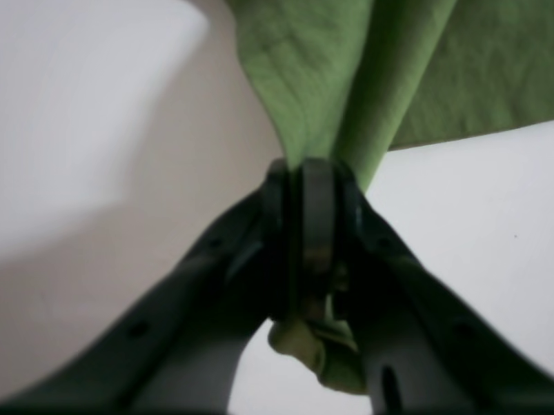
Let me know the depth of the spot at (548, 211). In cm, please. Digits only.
14.7
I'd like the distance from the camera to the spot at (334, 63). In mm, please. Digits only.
129
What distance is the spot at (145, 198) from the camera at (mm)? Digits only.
178
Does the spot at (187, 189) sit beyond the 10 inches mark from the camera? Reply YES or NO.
NO
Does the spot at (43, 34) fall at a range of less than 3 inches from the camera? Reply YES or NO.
NO
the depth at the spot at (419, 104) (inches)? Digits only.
5.5
